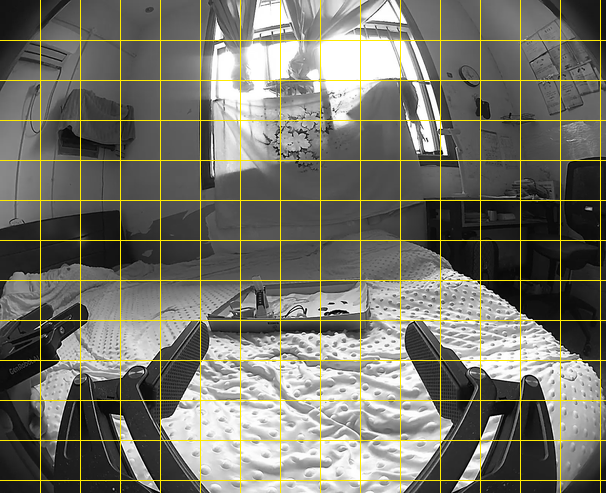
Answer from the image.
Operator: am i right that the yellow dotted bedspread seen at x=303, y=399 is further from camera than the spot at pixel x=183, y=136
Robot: no
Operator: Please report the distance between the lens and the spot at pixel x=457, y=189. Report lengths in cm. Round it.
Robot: Depth: 129 cm.
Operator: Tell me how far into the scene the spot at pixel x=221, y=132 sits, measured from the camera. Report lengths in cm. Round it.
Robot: Approximately 139 cm.
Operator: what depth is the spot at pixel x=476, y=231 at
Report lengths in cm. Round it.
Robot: I'd estimate 99 cm.
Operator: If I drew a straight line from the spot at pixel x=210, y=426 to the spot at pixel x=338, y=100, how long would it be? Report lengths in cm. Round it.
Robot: The distance is about 165 cm.
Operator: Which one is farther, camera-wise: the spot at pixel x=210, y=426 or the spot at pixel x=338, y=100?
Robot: That's the spot at pixel x=338, y=100.
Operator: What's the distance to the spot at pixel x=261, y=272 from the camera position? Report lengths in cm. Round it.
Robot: I'd estimate 112 cm.
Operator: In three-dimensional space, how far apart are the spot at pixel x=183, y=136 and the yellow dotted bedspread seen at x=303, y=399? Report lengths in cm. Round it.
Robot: The distance is about 179 cm.
